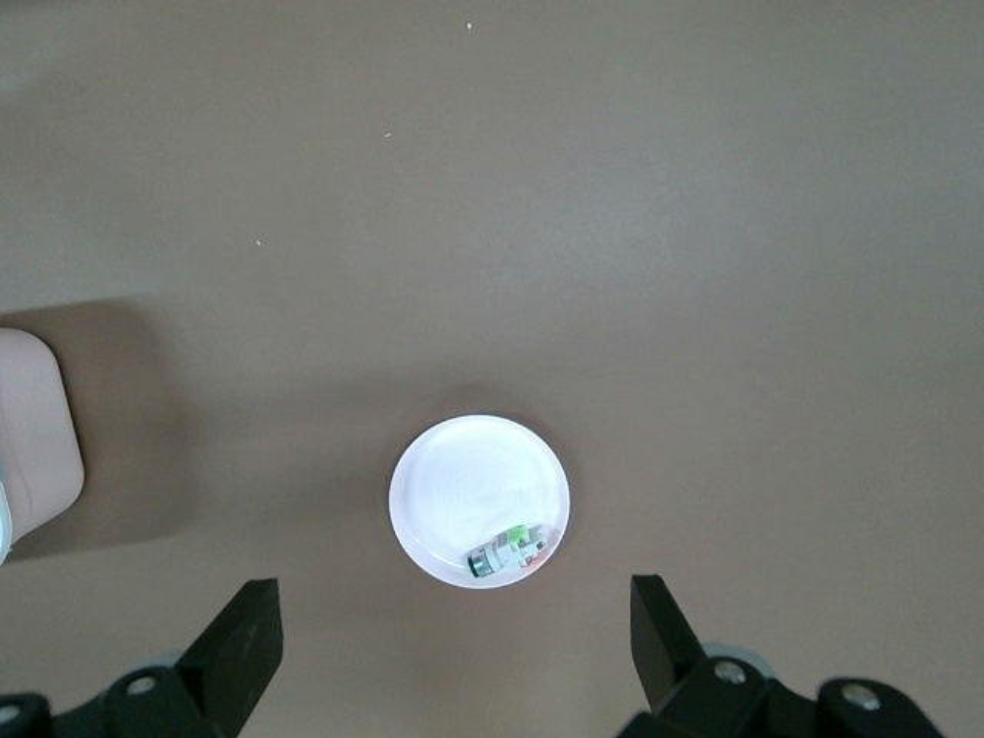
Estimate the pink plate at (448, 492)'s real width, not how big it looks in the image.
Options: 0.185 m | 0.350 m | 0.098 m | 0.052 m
0.185 m
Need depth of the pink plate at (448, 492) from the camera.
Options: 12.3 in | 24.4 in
24.4 in
